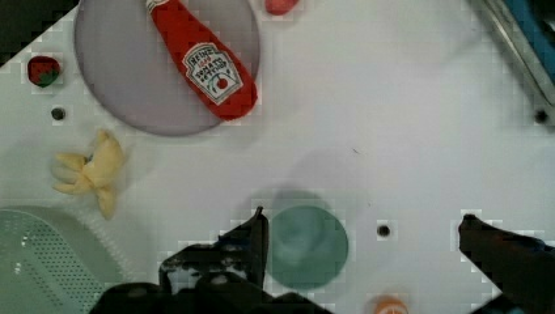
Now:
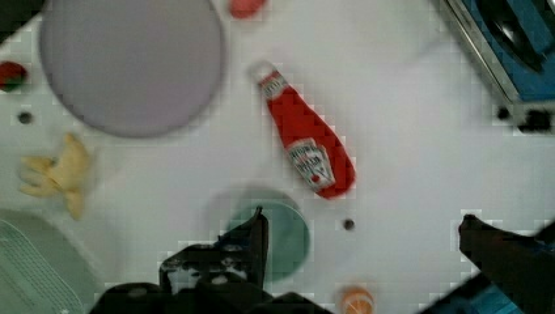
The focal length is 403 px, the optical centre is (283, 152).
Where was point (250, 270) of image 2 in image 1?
on the gripper
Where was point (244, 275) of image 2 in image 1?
on the gripper
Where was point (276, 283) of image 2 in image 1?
hidden
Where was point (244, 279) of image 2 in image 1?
on the gripper
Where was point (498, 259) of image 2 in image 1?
on the gripper
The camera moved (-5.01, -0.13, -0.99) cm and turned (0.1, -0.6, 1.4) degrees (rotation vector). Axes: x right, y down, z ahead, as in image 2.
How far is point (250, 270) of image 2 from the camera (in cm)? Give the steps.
Same point in image 1: it moves with the camera, so can't triangulate
Depth by eye ≈ 11.1 cm
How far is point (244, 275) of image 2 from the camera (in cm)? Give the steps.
Same point in image 1: it moves with the camera, so can't triangulate
Depth by eye ≈ 10.7 cm
